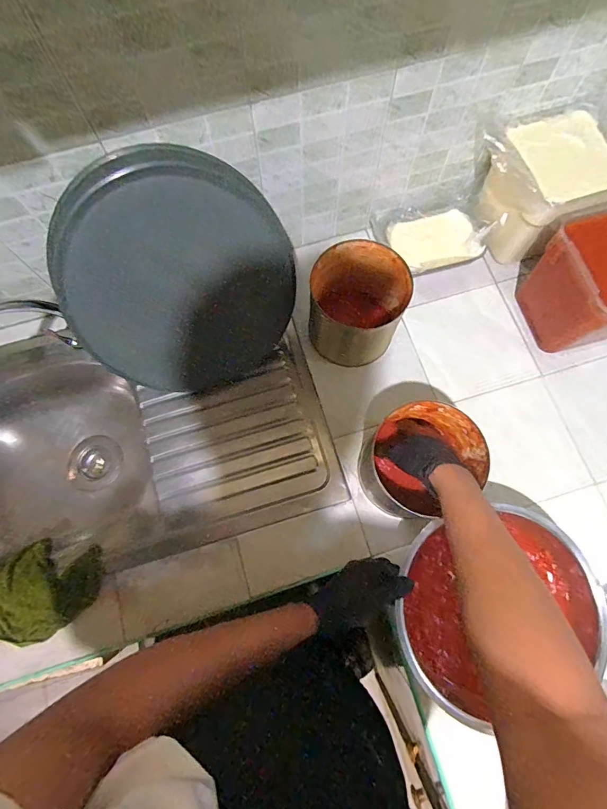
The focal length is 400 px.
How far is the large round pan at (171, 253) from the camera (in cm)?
64.0
